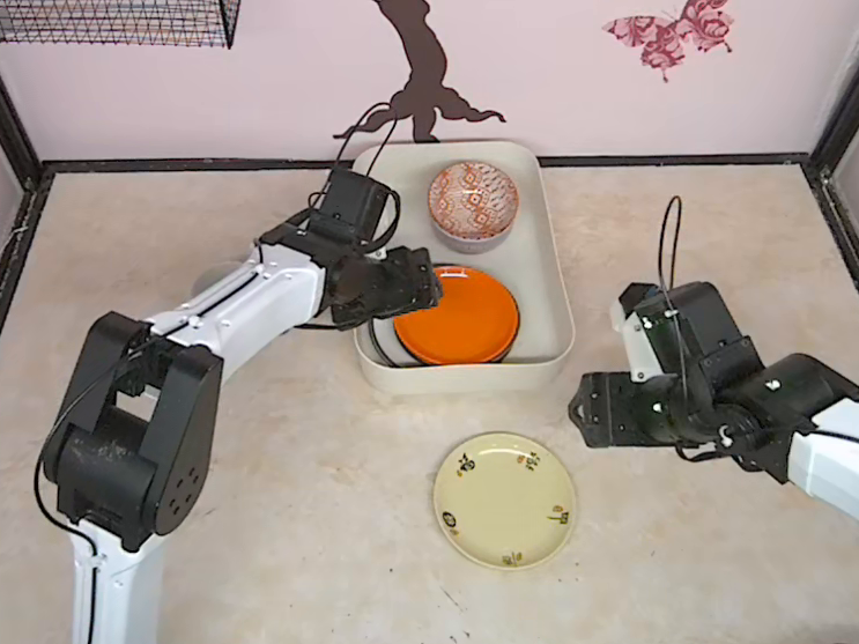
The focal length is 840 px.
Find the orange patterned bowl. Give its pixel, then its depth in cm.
(473, 206), 112.8 cm
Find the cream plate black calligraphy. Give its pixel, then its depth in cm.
(503, 497), 90.4 cm
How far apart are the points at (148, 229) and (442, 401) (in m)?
0.48
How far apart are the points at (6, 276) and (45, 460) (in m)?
0.70
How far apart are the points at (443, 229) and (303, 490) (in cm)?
36.3
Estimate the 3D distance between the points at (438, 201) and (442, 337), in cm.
20.6
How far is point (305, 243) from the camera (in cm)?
73.5
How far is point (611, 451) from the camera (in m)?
0.94
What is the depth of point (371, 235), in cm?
82.2
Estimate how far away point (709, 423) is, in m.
0.61
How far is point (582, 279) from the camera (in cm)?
111.7
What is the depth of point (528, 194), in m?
1.15
